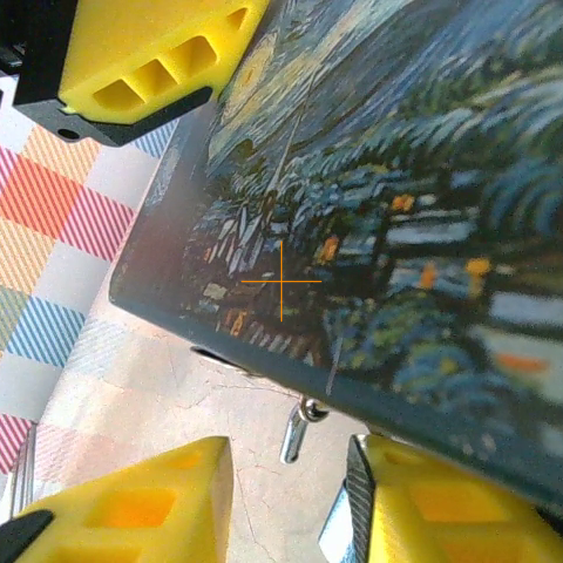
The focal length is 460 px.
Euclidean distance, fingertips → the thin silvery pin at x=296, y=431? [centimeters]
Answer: 6.8 cm.
